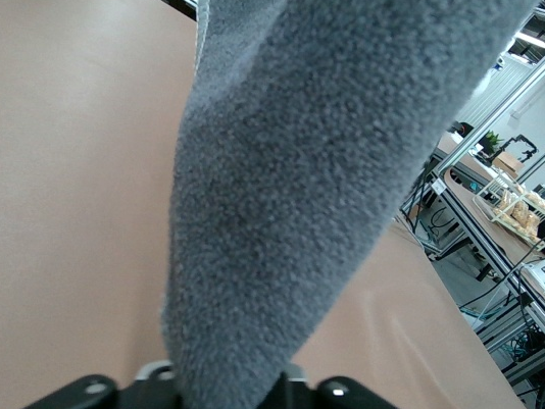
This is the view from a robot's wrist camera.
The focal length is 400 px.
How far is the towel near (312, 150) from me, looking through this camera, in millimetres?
About 88 mm
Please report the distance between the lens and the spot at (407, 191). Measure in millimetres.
About 88 mm
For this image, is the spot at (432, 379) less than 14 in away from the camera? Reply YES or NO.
NO
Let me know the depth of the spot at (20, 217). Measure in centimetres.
About 36.7 cm
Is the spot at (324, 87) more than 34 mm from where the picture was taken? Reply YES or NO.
YES
